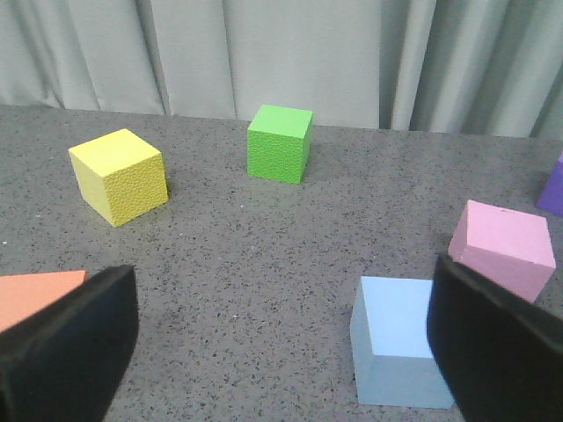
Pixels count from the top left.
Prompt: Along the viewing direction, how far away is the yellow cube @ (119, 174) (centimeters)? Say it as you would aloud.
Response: thirty-nine centimetres

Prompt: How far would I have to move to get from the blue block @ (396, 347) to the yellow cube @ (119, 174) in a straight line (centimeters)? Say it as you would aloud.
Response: twenty-seven centimetres

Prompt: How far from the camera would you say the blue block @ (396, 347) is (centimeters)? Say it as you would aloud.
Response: twenty-six centimetres

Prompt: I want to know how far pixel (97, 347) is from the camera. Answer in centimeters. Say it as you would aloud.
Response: eight centimetres

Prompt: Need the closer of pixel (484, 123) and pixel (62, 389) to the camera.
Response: pixel (62, 389)

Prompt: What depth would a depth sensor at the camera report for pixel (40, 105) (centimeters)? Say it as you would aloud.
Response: fifty-nine centimetres

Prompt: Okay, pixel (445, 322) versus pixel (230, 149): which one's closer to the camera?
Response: pixel (445, 322)

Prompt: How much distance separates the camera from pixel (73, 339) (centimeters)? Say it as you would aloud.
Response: seven centimetres

